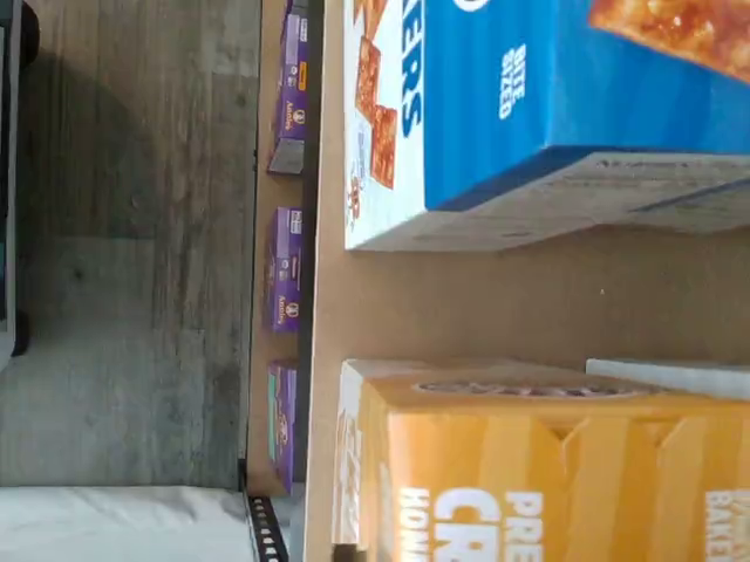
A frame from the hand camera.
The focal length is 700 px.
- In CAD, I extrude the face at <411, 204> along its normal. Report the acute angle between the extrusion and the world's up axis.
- 90 deg
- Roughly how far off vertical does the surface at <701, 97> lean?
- 84 deg
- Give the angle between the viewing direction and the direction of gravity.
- 12 deg
